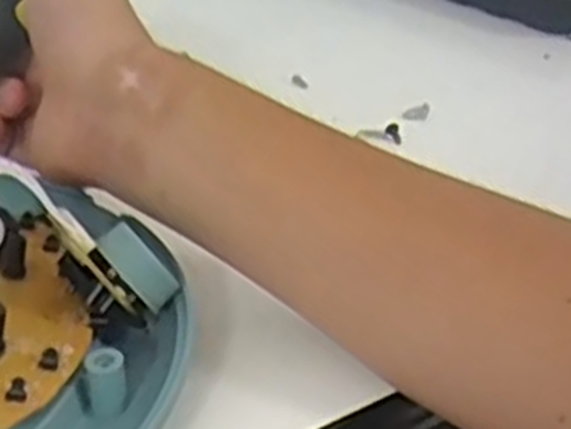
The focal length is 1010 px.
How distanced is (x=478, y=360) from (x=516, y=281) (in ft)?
0.097

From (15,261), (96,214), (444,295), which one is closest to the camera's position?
(444,295)

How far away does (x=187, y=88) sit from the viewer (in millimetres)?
376

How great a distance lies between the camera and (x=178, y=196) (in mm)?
371

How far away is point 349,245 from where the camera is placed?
1.117ft

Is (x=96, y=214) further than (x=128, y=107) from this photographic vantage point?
Yes

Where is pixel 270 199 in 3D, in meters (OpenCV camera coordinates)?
(-0.005, -0.005, 0.353)

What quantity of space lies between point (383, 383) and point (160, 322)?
0.277 feet

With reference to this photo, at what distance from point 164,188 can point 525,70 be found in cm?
34.4

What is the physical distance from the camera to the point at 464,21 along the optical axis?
2.147ft

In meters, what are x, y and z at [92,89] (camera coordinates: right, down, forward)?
(-0.071, -0.046, 0.382)

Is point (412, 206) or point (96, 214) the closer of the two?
point (412, 206)

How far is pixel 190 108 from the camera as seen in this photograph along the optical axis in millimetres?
371

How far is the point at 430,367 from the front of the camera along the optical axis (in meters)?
0.338

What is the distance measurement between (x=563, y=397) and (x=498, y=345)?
0.087ft

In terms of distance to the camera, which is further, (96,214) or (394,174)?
(96,214)

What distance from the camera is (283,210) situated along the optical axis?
1.149 feet

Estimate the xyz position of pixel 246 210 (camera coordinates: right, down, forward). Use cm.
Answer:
(-1.4, -0.1, 35.8)

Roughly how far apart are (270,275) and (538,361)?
0.329 feet

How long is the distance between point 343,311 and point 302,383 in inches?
1.25

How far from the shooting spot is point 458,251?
0.322 metres

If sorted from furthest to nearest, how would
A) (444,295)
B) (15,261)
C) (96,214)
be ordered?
(96,214)
(15,261)
(444,295)

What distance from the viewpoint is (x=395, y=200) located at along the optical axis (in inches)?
13.26
